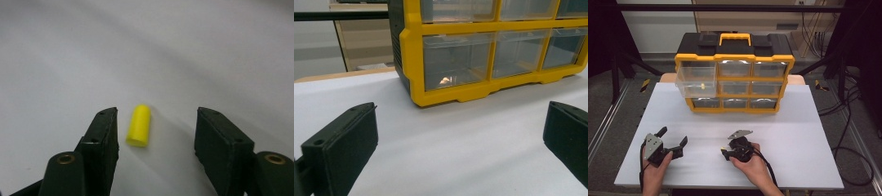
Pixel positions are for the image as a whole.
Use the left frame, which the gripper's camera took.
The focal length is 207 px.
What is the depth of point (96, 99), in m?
0.14
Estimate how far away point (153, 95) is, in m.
0.14
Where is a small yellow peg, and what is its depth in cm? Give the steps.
Pixel: (139, 126)
Endpoints: (136, 145), (141, 104)
Size in pixels = sqrt((141 - 136)^2 + (145 - 104)^2) = 41 px
True size ≈ 2.5 cm
Depth = focal length * true size / size in pixels = 207 * 2.5 / 41 = 12.6 cm
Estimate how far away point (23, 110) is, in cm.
14.8
